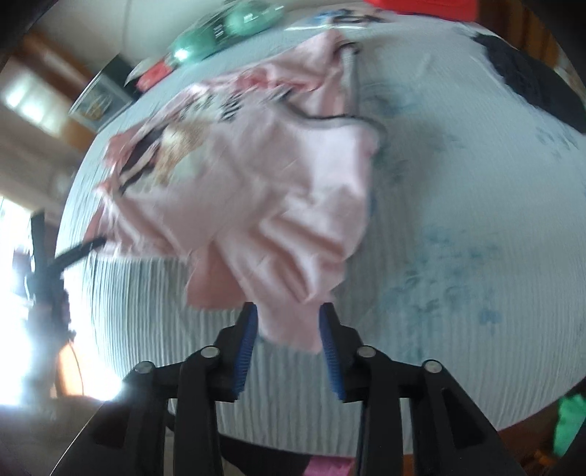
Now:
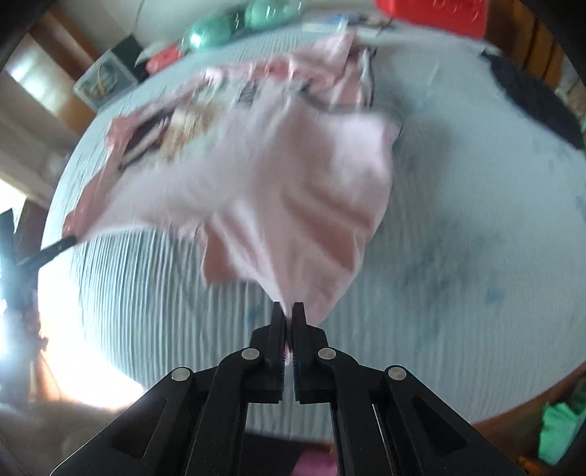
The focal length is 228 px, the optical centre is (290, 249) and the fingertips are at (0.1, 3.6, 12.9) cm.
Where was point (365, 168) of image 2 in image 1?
[343, 183]
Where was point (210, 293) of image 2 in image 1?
[202, 318]
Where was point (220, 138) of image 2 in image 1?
[207, 157]
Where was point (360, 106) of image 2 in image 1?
[340, 113]
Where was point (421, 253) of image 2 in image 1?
[404, 275]
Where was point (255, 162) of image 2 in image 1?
[240, 181]
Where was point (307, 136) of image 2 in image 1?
[290, 149]
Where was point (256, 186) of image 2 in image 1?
[242, 207]
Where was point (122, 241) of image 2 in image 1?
[125, 265]
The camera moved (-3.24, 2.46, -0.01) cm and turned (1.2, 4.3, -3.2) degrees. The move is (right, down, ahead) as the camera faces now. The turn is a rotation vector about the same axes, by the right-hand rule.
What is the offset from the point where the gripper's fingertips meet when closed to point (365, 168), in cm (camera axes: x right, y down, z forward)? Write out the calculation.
Same point in image 1: (343, 183)
Lens distortion: too large to triangulate
Estimated depth ≈ 17.8 cm
Right of the camera ≈ 6.4 cm
Down from the camera ≈ -7.0 cm
Offset = (right, down, depth) − fingertips = (6.4, -7.0, 17.8) − (0.1, 3.6, 12.9) = (6.3, -10.6, 4.9) cm
Between the fingers? no
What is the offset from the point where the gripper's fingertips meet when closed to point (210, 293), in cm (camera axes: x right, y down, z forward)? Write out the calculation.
Same point in image 1: (202, 318)
Lens distortion: too large to triangulate
Estimated depth ≈ 19.5 cm
Right of the camera ≈ -7.2 cm
Down from the camera ≈ 3.9 cm
Offset = (right, down, depth) − fingertips = (-7.2, 3.9, 19.5) − (0.1, 3.6, 12.9) = (-7.3, 0.3, 6.6) cm
Between the fingers? no
